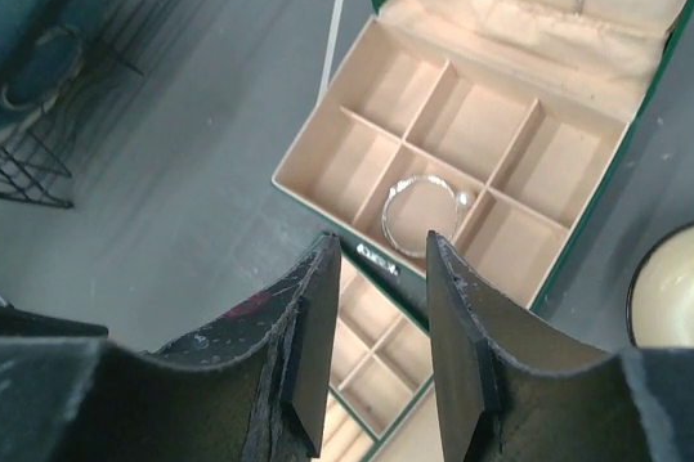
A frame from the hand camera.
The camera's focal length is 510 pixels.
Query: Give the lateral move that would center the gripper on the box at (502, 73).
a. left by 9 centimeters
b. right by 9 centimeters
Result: b. right by 9 centimeters
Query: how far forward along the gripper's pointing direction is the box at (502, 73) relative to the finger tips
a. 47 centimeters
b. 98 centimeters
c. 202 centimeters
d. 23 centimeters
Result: d. 23 centimeters
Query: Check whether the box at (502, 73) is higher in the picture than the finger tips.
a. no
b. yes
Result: b. yes
